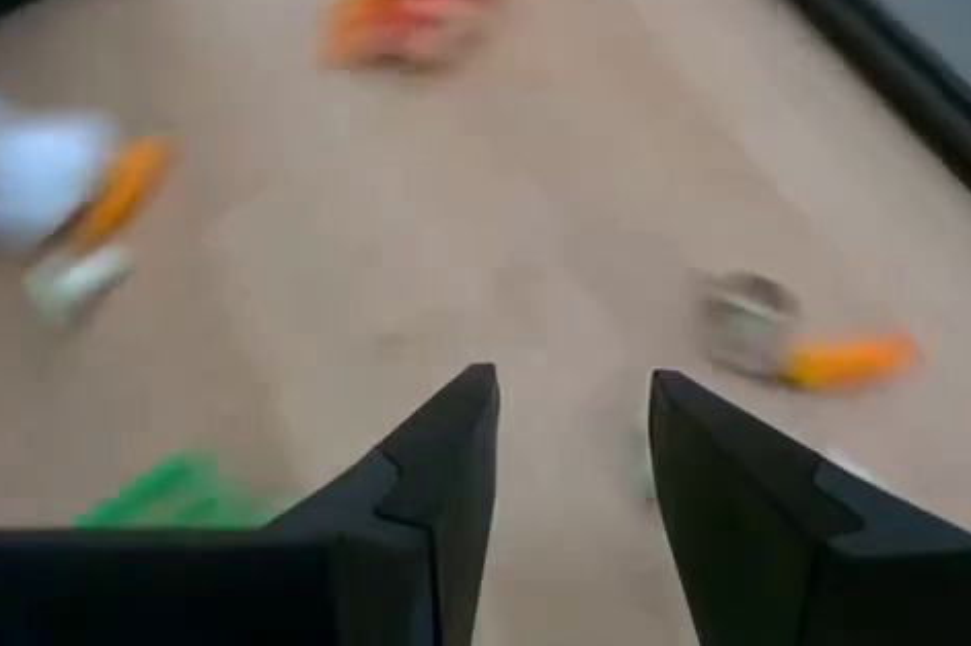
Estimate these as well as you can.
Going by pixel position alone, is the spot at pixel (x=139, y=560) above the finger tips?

No.

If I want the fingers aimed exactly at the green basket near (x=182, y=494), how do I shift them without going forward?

0.125 m to the left and 0.091 m down to line up with the green basket near (x=182, y=494).

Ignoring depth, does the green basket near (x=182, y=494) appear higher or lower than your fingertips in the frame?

The green basket near (x=182, y=494) is lower in the frame.

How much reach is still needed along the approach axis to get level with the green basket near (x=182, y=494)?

Roughly 0.088 m.

